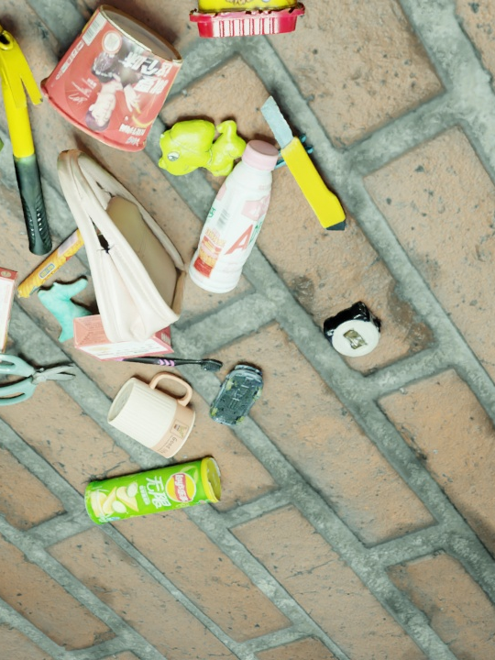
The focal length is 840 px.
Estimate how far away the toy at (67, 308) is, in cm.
118.3
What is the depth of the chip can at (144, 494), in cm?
135.6
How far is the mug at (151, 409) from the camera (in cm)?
125.0
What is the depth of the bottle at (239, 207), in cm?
104.3
